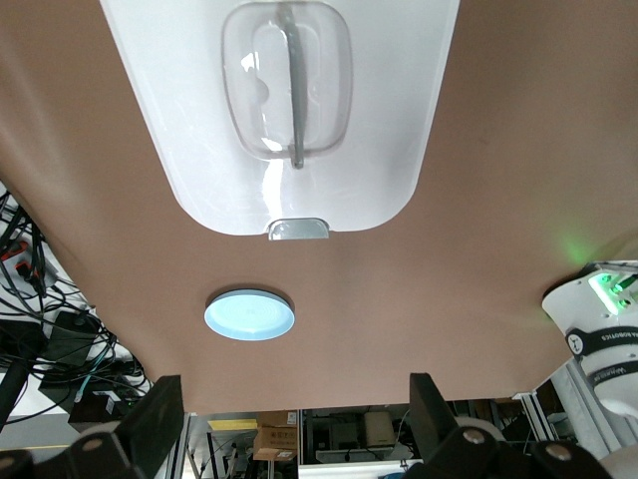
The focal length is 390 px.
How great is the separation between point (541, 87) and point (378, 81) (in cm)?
29.2

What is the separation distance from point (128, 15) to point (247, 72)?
0.084 m

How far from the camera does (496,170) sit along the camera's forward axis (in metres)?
0.563

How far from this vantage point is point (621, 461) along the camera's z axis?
609 millimetres

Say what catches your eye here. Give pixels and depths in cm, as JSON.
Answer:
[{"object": "box lid", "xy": [199, 150], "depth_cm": 33.5}]

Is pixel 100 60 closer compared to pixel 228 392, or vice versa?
pixel 100 60

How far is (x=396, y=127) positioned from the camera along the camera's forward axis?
1.077 feet

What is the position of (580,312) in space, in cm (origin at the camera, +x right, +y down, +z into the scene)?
(50.2, 13.9, 73.9)

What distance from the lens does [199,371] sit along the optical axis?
1042mm

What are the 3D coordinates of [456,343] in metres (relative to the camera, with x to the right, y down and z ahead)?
(0.346, 0.263, 0.986)

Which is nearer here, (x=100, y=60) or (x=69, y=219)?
(x=100, y=60)

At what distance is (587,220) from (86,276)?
89.7cm

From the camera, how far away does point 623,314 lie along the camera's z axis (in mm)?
704

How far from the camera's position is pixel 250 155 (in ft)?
1.122

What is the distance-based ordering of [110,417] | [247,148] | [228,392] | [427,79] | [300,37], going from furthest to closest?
[228,392] > [110,417] > [247,148] > [427,79] > [300,37]

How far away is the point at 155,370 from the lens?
102.2 cm

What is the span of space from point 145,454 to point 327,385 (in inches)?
43.80

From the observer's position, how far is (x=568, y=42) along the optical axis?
432 millimetres
